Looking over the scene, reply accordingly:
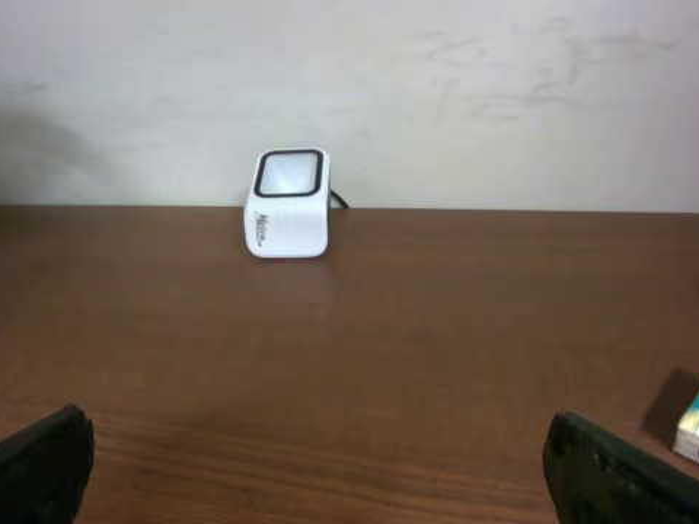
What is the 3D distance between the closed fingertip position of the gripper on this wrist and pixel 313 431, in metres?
0.229

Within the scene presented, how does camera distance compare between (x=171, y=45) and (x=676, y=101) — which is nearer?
(x=676, y=101)

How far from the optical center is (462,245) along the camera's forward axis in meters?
0.533

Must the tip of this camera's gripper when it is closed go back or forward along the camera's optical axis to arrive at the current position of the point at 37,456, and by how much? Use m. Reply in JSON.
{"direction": "back", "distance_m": 0.021}

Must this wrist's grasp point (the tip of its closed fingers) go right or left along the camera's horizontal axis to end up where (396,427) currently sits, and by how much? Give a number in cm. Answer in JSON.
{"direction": "right", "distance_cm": 3.7}

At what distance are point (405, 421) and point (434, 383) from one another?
4.3 cm

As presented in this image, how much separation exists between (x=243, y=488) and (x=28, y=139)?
25.56 inches

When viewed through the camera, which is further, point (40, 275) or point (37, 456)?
point (40, 275)

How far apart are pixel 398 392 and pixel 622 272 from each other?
10.78 inches

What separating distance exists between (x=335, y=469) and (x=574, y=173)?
474 mm

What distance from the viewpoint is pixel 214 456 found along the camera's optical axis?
295 mm

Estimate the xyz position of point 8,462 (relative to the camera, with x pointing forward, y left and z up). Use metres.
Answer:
(0.067, 0.051, -0.030)

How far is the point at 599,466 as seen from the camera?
0.080 m

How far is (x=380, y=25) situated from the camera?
539 mm

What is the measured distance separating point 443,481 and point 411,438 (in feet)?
0.110

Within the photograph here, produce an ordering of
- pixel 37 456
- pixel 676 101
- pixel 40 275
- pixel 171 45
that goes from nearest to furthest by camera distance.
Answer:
pixel 37 456
pixel 40 275
pixel 676 101
pixel 171 45

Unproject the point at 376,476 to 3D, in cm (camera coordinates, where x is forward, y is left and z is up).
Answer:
(28.0, -1.6, -12.7)

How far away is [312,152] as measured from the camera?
1.860 feet

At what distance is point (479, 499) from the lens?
0.877ft

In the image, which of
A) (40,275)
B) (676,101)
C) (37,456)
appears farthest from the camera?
(676,101)

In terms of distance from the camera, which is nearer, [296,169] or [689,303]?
[689,303]

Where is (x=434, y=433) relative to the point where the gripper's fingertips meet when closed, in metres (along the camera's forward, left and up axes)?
(0.213, -0.061, -0.075)

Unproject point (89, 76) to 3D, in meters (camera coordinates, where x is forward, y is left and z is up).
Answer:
(0.608, 0.350, 0.250)

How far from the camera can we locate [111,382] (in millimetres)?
355

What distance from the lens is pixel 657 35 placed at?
51.2 cm

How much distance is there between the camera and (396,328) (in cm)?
40.4

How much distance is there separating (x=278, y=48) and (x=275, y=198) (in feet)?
0.654
